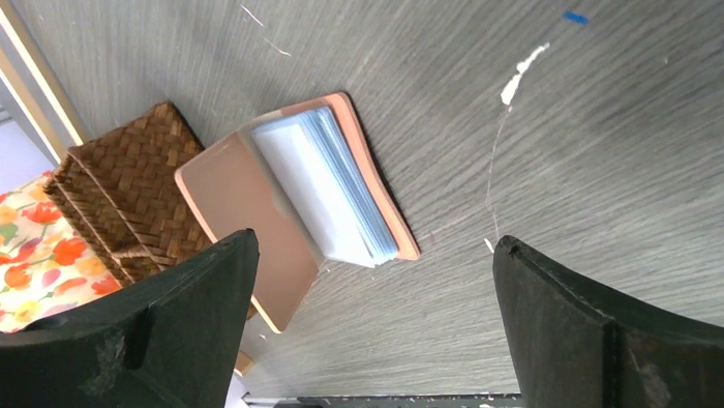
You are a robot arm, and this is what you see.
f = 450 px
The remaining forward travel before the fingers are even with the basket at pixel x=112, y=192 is 12cm.
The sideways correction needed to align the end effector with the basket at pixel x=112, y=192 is 19cm to the left.
